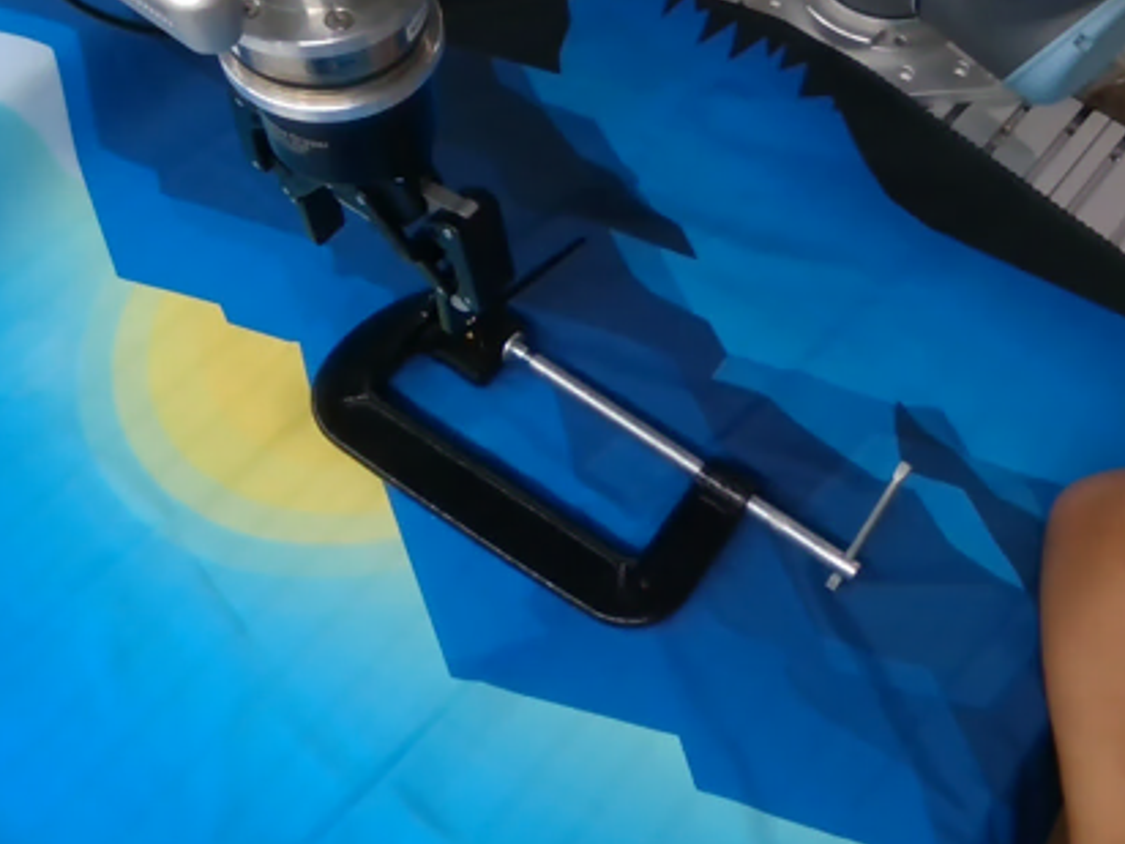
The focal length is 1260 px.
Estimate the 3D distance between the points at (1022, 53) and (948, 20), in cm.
6.5
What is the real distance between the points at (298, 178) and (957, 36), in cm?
53.9
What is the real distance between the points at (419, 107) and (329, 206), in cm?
14.2
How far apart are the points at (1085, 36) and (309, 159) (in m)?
0.56
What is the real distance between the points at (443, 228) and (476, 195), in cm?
2.0
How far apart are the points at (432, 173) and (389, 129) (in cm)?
4.3
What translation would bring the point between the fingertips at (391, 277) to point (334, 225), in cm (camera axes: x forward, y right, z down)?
1.1, -3.2, -2.8
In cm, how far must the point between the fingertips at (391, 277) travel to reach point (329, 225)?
4.4
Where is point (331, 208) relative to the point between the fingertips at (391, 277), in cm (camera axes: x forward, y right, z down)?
0.1, -3.1, -3.5
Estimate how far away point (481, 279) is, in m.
0.57
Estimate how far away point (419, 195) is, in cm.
54.5
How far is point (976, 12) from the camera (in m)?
0.88
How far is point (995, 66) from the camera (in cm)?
90.4
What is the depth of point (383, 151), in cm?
51.4
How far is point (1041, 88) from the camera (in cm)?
87.8
